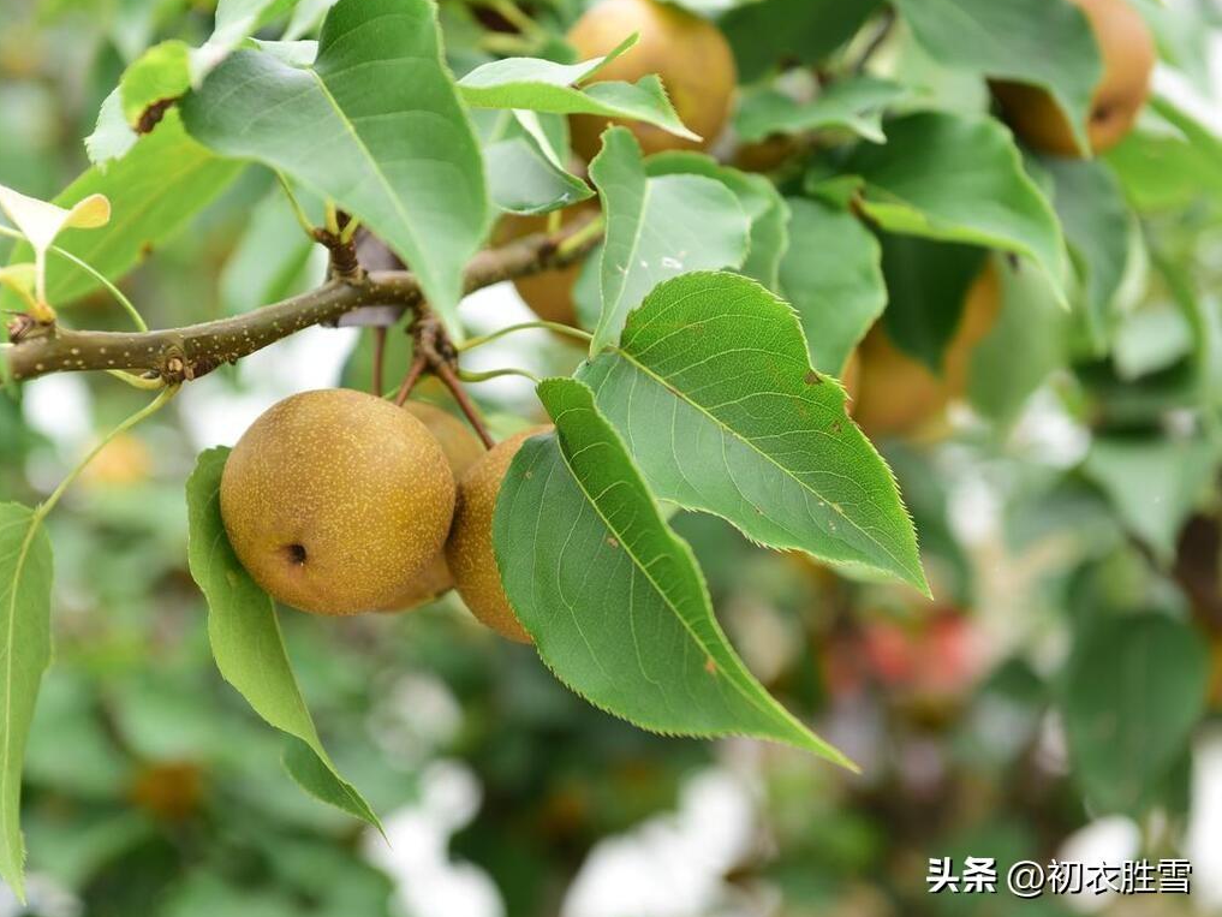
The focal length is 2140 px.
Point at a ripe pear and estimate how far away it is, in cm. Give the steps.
Position in the image: (335, 499)
Opposite edges: (226, 525), (451, 476)
Span in the image = √((451 - 226)² + (525 - 476)²) = 230 px
Actual span ≈ 5.9 cm
Depth = focal length · actual span / span in the image = 2140 · 5.9 / 230 = 54.9 cm
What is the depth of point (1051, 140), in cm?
73.8
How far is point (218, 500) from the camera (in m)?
0.570
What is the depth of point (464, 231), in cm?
47.4
